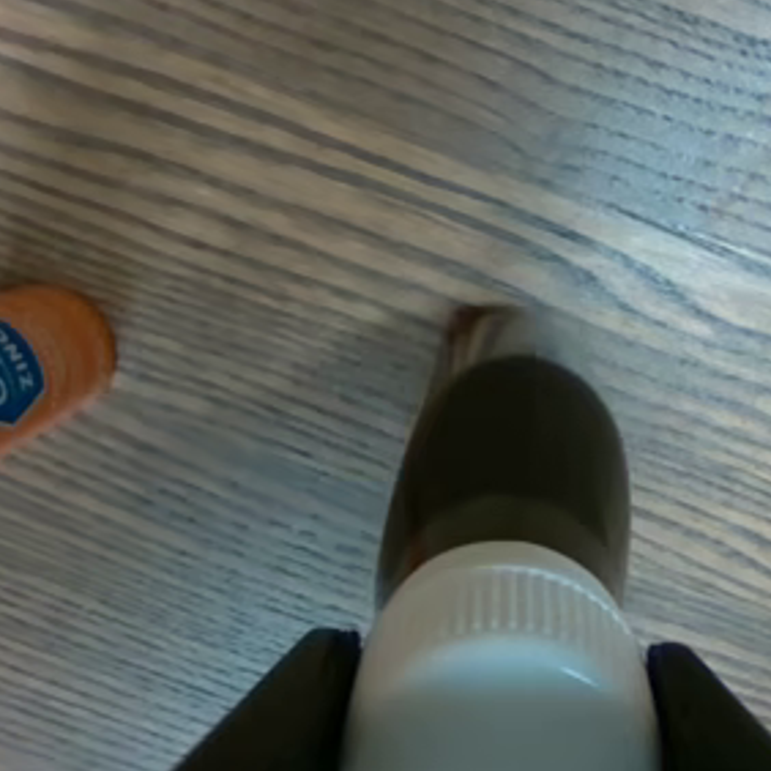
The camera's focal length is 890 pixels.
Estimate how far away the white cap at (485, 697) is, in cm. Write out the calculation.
Physical size ≈ 2.7 cm
Edge pixels: (354, 697), (649, 697)
Apparent size = 649 - 354 = 295 px
Distance = focal length × physical size / apparent size = 890 × 2.7 / 295 = 8.1 cm
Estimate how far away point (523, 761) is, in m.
0.08
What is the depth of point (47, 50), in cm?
17.1
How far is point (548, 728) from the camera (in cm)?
7.7
